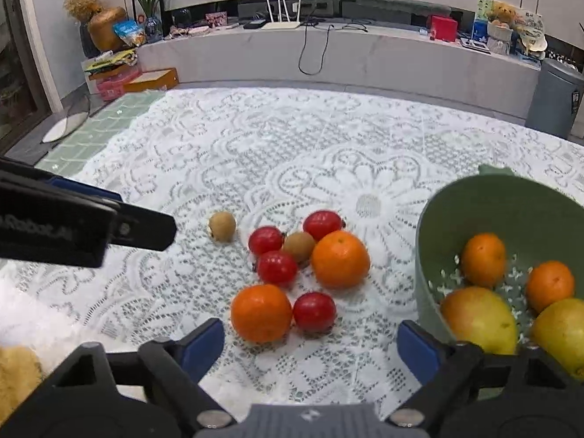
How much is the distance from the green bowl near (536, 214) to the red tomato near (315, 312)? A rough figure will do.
about 21 cm
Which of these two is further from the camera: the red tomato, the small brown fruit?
the small brown fruit
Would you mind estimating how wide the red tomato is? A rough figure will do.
about 3 cm
